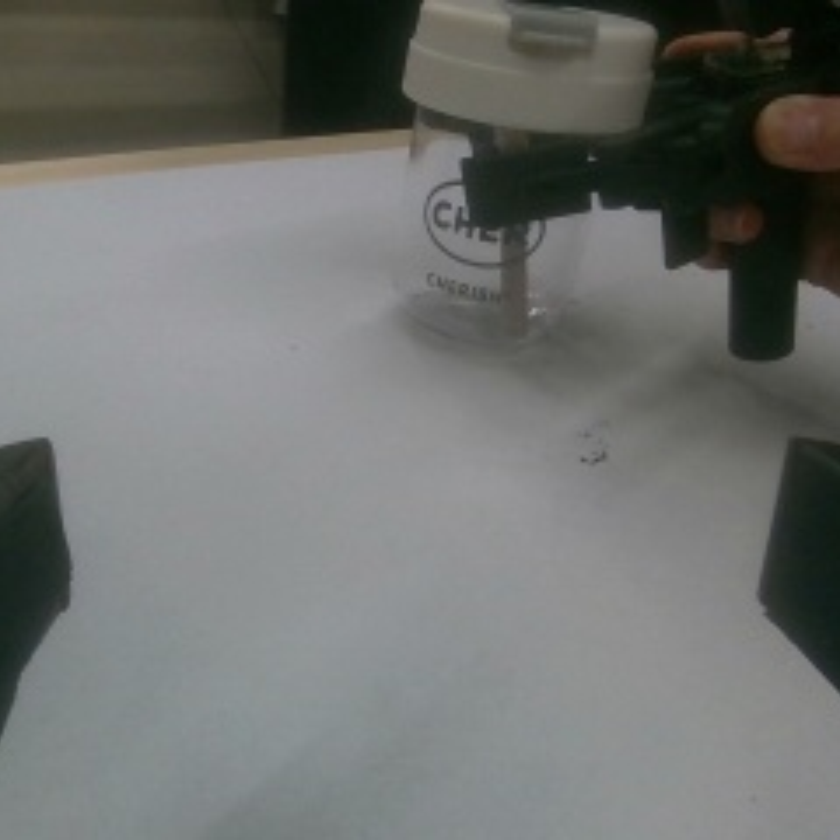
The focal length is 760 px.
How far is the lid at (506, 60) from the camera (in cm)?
23.9
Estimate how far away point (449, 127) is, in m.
0.250
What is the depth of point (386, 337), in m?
0.306
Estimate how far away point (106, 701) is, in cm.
15.5
